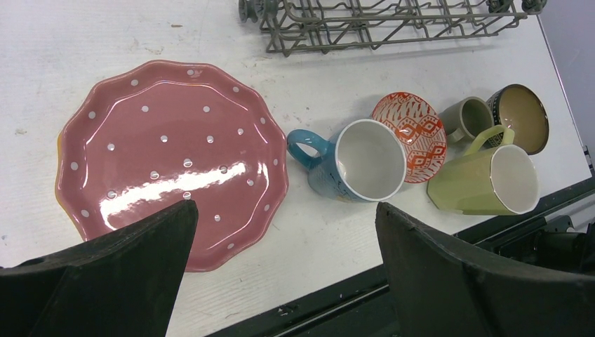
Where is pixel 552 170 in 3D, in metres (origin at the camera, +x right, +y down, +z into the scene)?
(0.479, -0.003, 0.559)

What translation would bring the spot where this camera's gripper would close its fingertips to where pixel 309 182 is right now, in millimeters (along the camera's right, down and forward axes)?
(22, -5, 226)

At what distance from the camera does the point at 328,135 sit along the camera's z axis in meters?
0.404

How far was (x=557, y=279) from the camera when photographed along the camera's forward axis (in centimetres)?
4.6

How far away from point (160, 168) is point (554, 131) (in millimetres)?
699

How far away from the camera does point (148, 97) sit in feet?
0.932

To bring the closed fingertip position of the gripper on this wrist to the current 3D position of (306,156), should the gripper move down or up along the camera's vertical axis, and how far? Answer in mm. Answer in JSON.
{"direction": "up", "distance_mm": 35}

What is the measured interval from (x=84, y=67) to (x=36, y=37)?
50mm

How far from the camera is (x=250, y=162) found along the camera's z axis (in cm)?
30.4

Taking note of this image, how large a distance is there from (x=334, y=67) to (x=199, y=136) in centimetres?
22.5

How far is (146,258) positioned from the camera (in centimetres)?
10.0

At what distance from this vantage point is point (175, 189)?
280 mm

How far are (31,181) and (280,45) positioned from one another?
0.311 meters

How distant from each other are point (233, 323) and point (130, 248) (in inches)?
10.88

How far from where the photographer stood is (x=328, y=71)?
41.9 centimetres

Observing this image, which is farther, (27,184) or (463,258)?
(27,184)

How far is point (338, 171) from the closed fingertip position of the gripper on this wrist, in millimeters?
140

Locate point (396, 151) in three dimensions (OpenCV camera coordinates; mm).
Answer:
(105, -22, 315)

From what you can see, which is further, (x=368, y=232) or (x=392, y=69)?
(x=392, y=69)

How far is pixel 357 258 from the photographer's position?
391mm

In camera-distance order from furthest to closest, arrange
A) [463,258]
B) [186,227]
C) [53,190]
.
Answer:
[53,190] → [186,227] → [463,258]

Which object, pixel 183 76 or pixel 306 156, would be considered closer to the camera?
pixel 183 76

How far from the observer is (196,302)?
317 mm

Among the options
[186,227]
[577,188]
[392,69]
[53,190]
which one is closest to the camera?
[186,227]

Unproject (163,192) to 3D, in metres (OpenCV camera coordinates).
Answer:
(-0.121, 0.018, 0.277)

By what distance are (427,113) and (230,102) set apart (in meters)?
0.262

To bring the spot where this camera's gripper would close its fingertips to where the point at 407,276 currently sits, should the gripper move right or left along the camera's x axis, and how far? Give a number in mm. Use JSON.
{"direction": "right", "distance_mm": 44}
